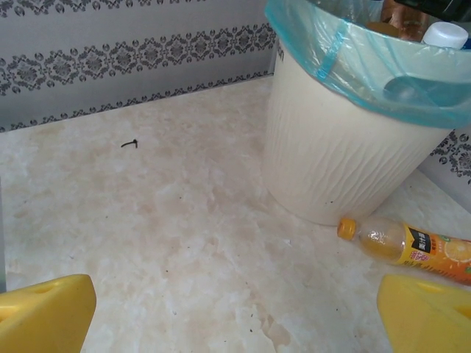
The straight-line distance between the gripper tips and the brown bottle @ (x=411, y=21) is 14.9 inches.
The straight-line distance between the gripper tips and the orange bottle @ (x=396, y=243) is 14.9 inches.
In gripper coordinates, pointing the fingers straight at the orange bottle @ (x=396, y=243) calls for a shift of 8.7 inches to the right and 7.1 inches down.
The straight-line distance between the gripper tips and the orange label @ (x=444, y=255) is 16.3 inches.
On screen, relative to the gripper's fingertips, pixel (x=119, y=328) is lower.
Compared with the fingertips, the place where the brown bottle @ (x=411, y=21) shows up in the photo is higher.
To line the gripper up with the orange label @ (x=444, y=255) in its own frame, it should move 11.1 inches to the right and 7.4 inches down.
